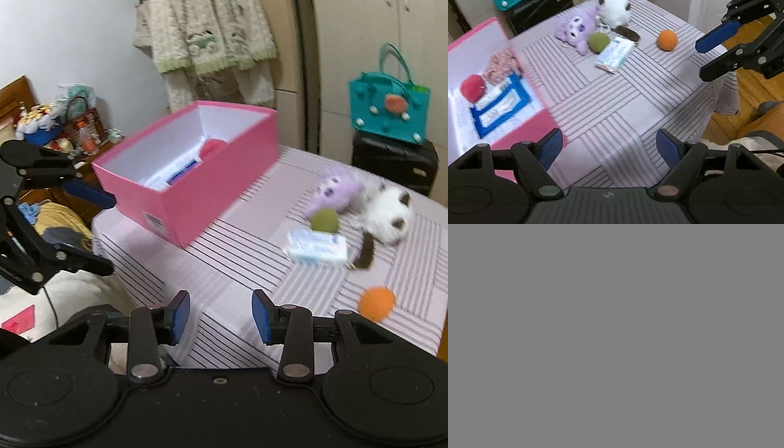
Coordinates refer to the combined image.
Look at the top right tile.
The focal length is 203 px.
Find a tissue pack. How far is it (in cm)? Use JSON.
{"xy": [615, 53], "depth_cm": 38.0}
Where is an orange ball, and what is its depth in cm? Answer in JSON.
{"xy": [668, 40], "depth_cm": 38.1}
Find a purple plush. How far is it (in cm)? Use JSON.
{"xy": [575, 30], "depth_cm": 41.2}
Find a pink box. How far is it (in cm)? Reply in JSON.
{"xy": [534, 129], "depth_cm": 22.3}
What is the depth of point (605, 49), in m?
0.392
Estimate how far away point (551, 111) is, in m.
0.344
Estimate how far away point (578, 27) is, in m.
0.411
